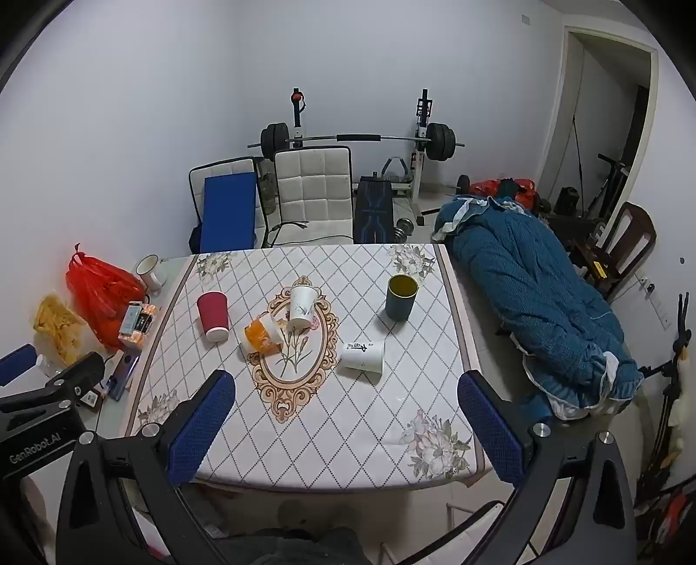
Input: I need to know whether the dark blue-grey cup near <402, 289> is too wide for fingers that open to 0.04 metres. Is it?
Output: Yep
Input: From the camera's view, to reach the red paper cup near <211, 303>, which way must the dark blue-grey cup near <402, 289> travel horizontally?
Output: Left
